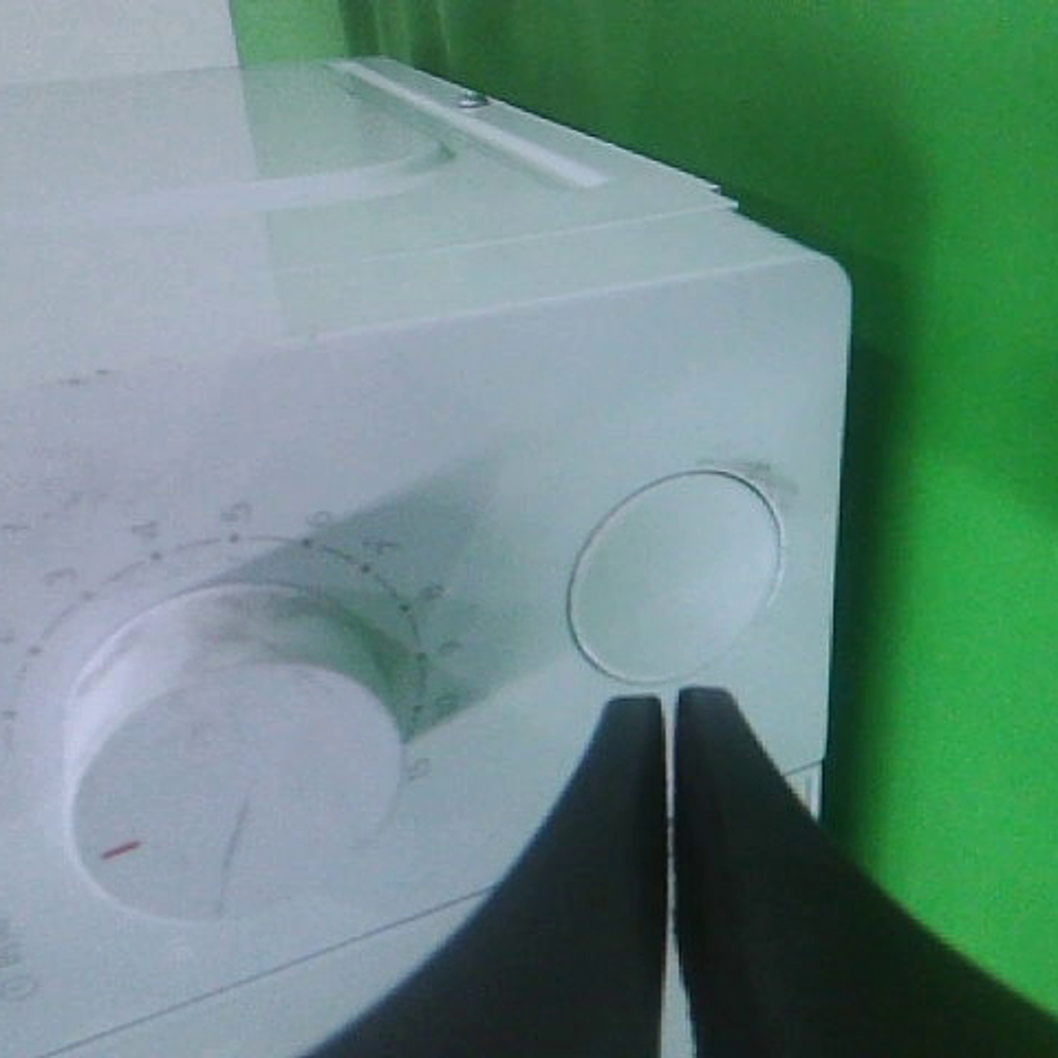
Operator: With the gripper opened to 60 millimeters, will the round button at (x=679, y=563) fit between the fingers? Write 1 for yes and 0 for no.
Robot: 1
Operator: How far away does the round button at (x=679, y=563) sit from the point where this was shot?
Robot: Around 0.157 meters.
